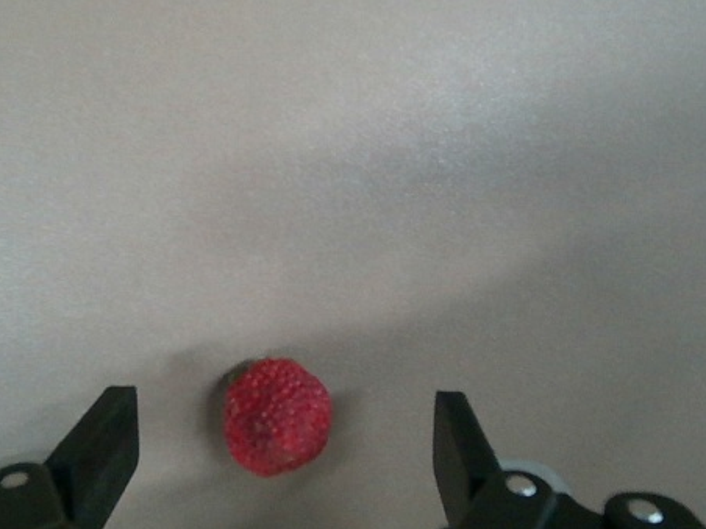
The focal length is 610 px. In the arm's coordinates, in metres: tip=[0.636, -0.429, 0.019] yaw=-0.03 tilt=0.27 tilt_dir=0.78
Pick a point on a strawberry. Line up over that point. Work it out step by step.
Strawberry: at (278, 408)
Spot straight below the gripper: (285, 433)
Error right in the picture ~ -0.002 m
Error up in the picture ~ 0.007 m
Picture right, in the arm's axes = (cos(yaw), sin(yaw)) = (cos(-0.03), sin(-0.03)) = (1.000, -0.030)
Picture up, in the arm's axes = (-sin(yaw), cos(yaw)) = (0.030, 1.000)
Move = error right * picture right + error up * picture up = -0.002 * (1.000, -0.030) + 0.007 * (0.030, 1.000) = (-0.002, 0.007) m
Target = tip + move = (0.636, -0.429) + (-0.002, 0.007) = (0.634, -0.422) m
Distance to move = sqrt((-0.002)**2 + 0.007**2) = 0.007 m
Lined up before the move (within 0.02 m)? 0.007 < 0.02, so yes
